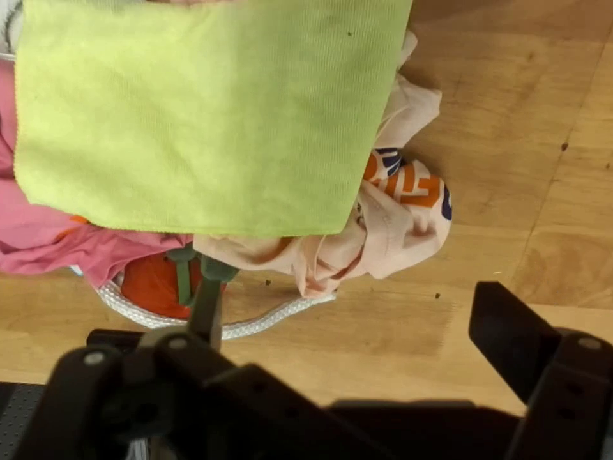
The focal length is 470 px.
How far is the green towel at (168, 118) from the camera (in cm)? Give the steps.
True size ≈ 22.9 cm
Edges: (18, 118), (380, 118)
Apparent size = 380 − 18 = 362 px
Depth = focal length × true size ÷ apparent size = 470 × 22.9 ÷ 362 = 29.7 cm
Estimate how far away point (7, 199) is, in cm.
33.0
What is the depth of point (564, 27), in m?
0.335
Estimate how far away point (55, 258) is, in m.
0.370
